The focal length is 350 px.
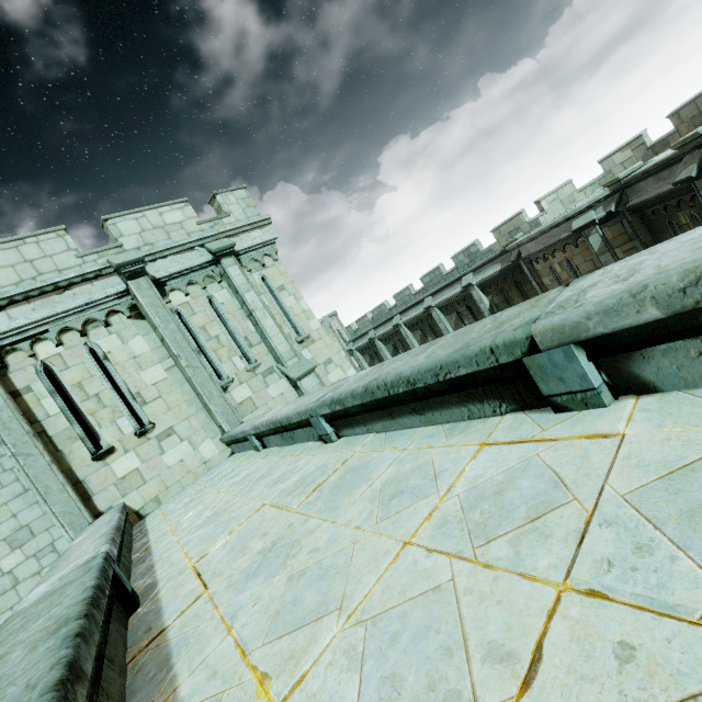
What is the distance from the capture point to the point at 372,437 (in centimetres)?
383

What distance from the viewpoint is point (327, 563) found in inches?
81.7

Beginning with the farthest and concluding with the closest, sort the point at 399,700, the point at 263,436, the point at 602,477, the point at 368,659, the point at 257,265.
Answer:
the point at 257,265 → the point at 263,436 → the point at 602,477 → the point at 368,659 → the point at 399,700

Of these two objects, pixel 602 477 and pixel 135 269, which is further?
pixel 135 269

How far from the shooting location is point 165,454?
8.77 meters

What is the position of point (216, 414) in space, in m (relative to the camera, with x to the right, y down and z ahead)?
(-3.48, 1.63, 9.09)

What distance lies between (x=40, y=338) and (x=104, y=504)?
410 centimetres

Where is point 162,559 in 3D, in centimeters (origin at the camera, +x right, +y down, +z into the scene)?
(-223, 248, 416)

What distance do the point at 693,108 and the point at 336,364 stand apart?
20.3 m

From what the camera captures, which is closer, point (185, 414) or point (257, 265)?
point (185, 414)

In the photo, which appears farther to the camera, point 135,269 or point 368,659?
point 135,269

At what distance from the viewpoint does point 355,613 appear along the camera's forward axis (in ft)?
5.25

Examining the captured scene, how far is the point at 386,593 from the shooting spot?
160 cm

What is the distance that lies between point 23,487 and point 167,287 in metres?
5.54

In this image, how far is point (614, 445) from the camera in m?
1.64

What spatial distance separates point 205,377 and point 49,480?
367 centimetres

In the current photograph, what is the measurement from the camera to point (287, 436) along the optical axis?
5906 mm

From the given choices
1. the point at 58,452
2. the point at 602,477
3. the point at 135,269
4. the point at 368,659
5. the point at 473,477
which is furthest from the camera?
the point at 135,269

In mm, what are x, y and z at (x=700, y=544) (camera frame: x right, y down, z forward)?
(1033, 573, 1038)

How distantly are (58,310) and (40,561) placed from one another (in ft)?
17.6

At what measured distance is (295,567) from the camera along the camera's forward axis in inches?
88.0

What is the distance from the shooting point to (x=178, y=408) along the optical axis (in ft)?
30.3

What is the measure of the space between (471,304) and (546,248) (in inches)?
290
